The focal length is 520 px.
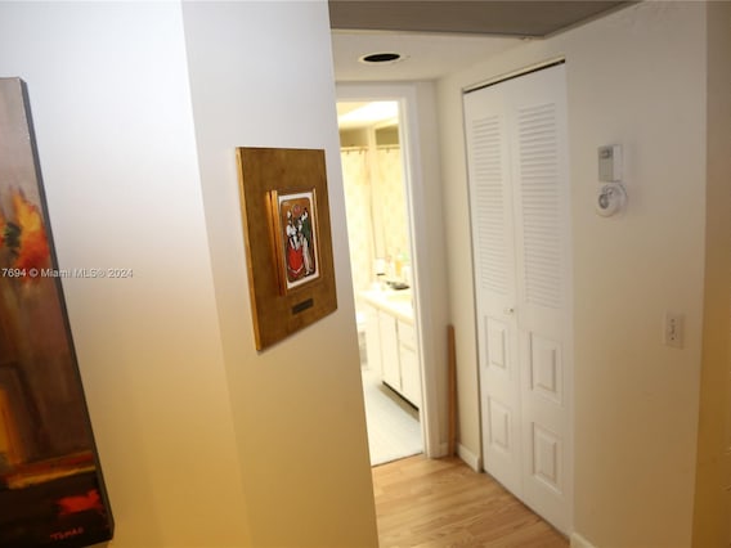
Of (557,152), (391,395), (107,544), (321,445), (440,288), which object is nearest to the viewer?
(107,544)

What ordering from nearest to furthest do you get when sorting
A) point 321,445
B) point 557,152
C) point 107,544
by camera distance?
1. point 107,544
2. point 321,445
3. point 557,152

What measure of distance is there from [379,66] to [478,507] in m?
2.32

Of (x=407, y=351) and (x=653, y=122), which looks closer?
(x=653, y=122)

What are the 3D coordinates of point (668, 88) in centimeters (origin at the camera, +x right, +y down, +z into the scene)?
(96, -59, 162)

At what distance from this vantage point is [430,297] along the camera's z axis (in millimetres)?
3127

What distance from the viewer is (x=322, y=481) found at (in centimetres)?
135

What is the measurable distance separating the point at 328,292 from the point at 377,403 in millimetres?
2885

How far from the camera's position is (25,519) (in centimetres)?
96

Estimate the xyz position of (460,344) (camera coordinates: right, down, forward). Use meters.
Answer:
(0.57, 0.42, 3.12)

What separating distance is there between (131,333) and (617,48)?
1.78 metres

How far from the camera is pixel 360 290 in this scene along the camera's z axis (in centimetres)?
505

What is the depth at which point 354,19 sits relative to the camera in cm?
167

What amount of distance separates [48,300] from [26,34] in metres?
0.46

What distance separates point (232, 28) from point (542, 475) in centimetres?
245

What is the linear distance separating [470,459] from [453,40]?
7.76ft

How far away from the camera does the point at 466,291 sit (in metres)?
2.97

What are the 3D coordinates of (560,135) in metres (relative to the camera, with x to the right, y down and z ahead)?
(0.81, -0.57, 2.13)

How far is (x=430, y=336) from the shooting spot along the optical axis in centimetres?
317

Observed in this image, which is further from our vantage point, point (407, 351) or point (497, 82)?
point (407, 351)

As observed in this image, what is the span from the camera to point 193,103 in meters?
0.98

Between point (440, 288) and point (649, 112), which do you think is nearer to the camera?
point (649, 112)

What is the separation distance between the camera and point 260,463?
1152 millimetres
